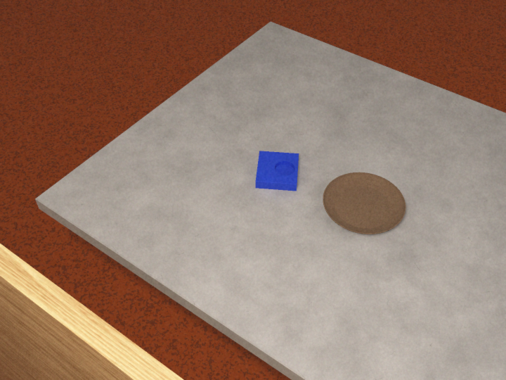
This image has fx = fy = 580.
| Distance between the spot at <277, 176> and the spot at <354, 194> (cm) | 13.8 |
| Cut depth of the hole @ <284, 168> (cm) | 0.8 |
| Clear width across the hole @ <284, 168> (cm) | 3.6 |
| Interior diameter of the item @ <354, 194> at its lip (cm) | 13.7 |
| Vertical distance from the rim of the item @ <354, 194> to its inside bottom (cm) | 1.3 |
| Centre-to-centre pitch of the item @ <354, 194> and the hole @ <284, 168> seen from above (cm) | 15.3 |
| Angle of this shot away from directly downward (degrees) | 43 |
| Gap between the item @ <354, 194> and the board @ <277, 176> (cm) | 4.9 |
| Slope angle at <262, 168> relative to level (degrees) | 0 |
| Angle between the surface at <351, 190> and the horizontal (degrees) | 1 |
